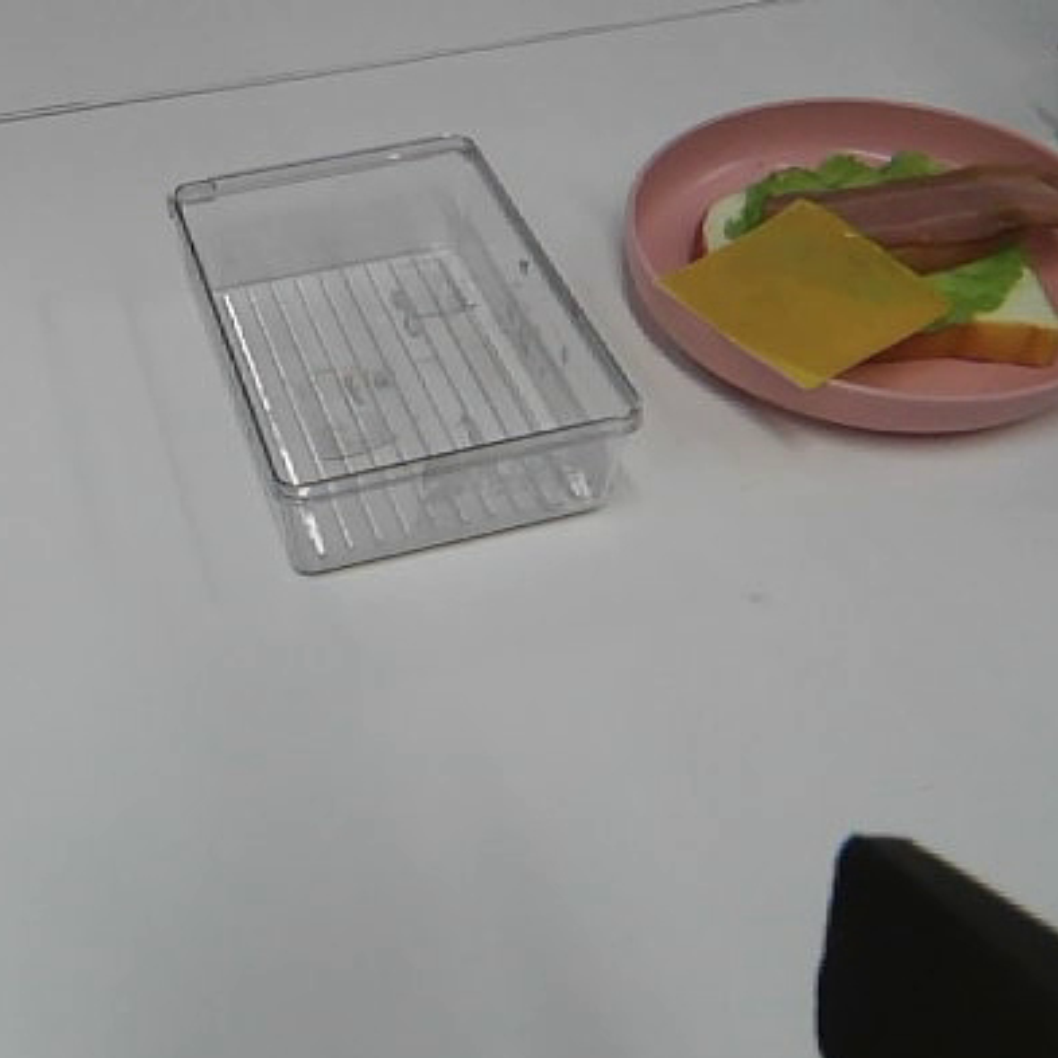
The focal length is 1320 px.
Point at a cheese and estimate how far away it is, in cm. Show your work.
Pixel: (803, 294)
Endpoints: (757, 357), (851, 228)
Size in pixels = sqrt((851 - 757)**2 + (357 - 228)**2) = 160 px
Real size ~ 6.6 cm
Distance = focal length * real size / size in pixels = 1320 * 6.6 / 160 = 54.5 cm
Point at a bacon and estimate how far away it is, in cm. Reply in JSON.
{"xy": [935, 222], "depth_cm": 53.8}
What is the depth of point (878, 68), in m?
0.701
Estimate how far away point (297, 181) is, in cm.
55.9
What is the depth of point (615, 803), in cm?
41.2
